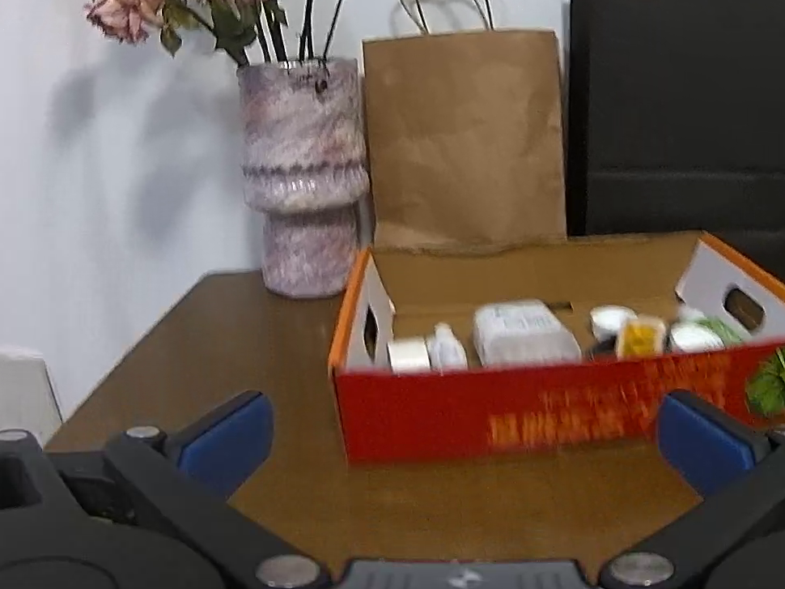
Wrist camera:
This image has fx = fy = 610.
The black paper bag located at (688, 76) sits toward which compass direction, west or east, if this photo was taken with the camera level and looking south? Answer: west
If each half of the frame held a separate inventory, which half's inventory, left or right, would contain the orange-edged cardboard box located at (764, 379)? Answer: right
